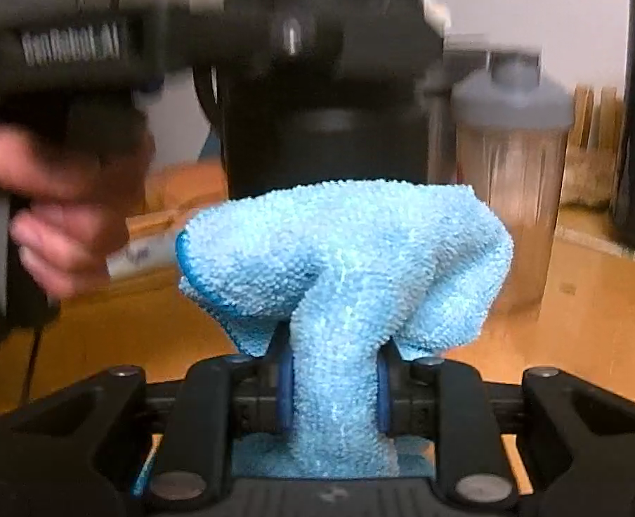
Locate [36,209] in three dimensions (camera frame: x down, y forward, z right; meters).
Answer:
(-0.017, 0.183, -0.110)

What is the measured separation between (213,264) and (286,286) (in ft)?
0.056

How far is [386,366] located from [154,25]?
0.291 ft

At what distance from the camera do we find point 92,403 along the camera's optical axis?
82 millimetres

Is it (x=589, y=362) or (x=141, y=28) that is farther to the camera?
(x=589, y=362)

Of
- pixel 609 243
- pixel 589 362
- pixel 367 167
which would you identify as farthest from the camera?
pixel 609 243

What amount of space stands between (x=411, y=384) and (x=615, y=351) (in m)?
0.309

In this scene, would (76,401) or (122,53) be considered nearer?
(76,401)

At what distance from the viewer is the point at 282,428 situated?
0.098m

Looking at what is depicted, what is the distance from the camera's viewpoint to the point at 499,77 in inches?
12.40

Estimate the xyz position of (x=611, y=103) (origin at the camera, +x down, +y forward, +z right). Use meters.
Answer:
(-0.255, 0.764, 0.504)

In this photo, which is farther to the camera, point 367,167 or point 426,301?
point 367,167

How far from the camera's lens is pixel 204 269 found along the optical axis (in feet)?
0.380

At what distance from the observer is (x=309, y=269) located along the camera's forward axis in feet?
0.377

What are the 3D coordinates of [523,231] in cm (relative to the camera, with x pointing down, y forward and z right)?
(-1.8, 35.3, 14.7)

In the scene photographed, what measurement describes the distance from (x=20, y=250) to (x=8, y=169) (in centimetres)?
4.2

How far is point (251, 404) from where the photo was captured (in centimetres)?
9.6

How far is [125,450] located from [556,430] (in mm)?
68

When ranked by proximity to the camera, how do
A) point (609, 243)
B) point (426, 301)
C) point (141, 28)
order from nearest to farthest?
point (141, 28) → point (426, 301) → point (609, 243)

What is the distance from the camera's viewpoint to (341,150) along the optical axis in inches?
6.17

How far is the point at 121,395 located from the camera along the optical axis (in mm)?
83

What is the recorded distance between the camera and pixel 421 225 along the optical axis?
4.77 inches
